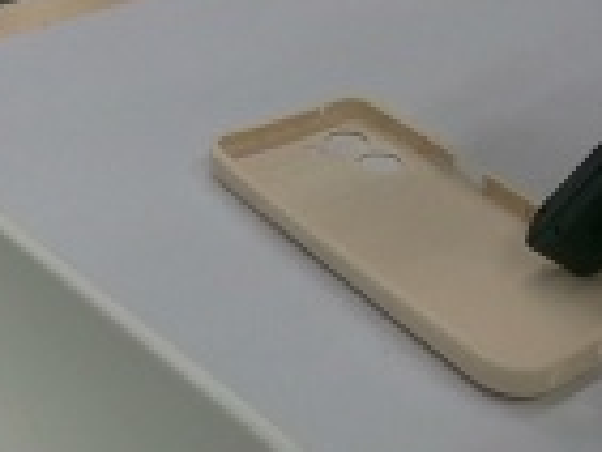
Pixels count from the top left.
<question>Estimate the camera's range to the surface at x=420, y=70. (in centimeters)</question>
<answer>46.4</answer>
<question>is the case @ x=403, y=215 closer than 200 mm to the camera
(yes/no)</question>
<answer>No.</answer>
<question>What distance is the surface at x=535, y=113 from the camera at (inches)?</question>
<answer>16.9</answer>
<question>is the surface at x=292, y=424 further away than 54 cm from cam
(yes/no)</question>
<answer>No.</answer>
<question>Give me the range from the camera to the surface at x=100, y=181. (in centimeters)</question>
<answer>36.3</answer>
